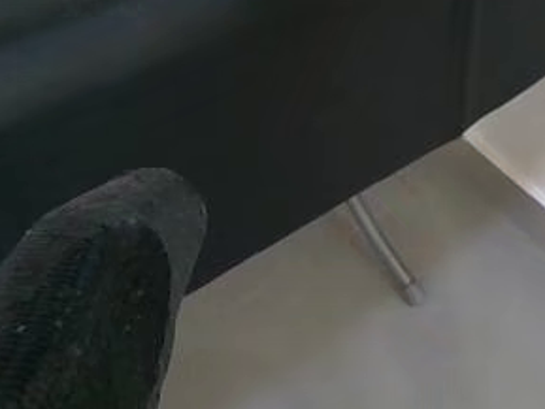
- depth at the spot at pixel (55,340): 6.9 cm
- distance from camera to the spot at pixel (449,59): 33.0 cm
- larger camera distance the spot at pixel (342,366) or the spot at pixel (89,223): the spot at pixel (342,366)
